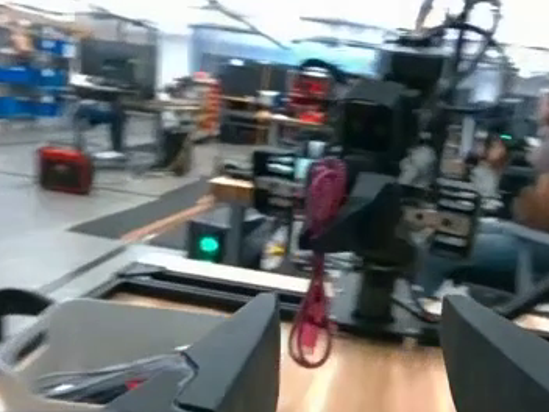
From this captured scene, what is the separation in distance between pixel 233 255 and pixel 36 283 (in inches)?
57.80

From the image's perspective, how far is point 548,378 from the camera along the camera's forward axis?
0.06 metres

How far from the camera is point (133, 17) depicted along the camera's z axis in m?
5.51

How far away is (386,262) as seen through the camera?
2.168 ft

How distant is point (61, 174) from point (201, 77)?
5.829ft

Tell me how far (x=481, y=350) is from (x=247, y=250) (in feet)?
6.49

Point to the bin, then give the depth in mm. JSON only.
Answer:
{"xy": [60, 344], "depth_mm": 500}

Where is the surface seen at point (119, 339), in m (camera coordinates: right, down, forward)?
(-0.150, 0.131, 0.506)

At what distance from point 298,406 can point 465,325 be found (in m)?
0.46

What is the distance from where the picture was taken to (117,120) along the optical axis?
18.533 feet

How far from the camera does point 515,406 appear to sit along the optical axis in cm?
6.9

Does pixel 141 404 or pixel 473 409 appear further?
pixel 473 409

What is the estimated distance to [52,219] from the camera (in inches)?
155.81

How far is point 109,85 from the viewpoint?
563.8 cm

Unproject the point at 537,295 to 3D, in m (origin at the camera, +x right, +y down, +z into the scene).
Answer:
(0.347, 0.118, 0.627)

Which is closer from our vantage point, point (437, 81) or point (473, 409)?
point (473, 409)

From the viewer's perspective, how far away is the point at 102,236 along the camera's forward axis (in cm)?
368.2
